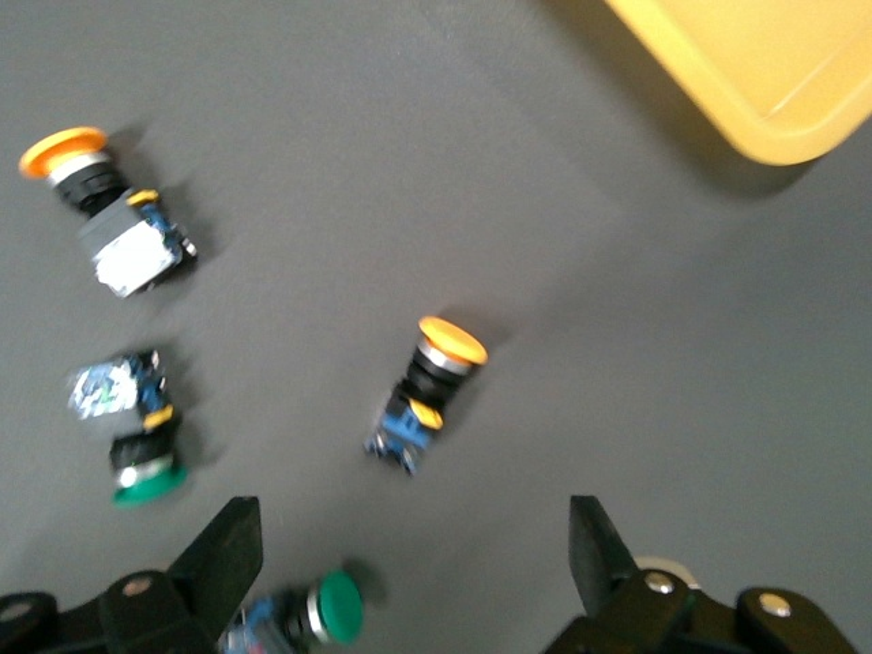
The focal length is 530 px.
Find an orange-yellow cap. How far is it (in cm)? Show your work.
Location: (68, 143)
Opposite edges: (19, 169), (98, 131)
Apparent span = √((98 − 19)² + (169 − 131)²) = 88 px
True span ≈ 4.0 cm
Distance from the camera = focal length × true span / apparent span = 530 × 4.0 / 88 = 24.1 cm
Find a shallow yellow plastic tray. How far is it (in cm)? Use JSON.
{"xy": [777, 71], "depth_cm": 26.5}
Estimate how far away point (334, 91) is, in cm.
27.1
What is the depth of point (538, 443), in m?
0.310
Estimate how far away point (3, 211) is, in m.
0.286
